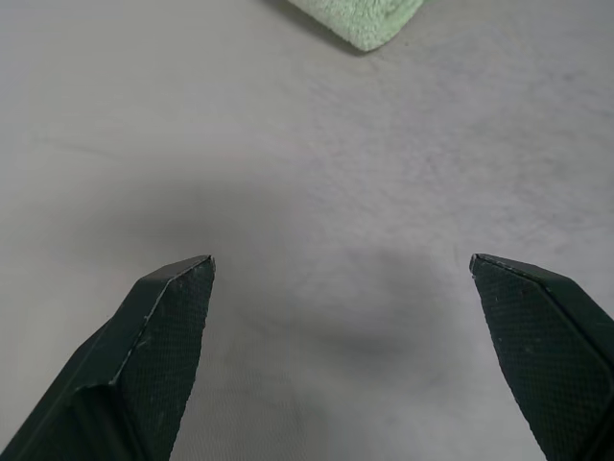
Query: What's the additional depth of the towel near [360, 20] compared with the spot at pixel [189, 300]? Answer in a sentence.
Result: The camera's distance to the towel near [360, 20] is greater than its distance to the spot at pixel [189, 300] by 9.8 centimeters.
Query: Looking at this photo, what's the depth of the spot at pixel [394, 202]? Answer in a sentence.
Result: In camera coordinates, the spot at pixel [394, 202] has a depth of 16.0 centimeters.
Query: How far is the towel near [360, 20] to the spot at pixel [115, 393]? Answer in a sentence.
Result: Measured in 3D, the distance from the towel near [360, 20] to the spot at pixel [115, 393] is 18.9 centimeters.
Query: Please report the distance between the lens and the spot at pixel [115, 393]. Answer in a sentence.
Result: The camera sees the spot at pixel [115, 393] at a depth of 5.5 centimeters.
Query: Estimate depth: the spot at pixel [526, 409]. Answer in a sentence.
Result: Measured from the camera, the spot at pixel [526, 409] is 7.7 centimeters away.
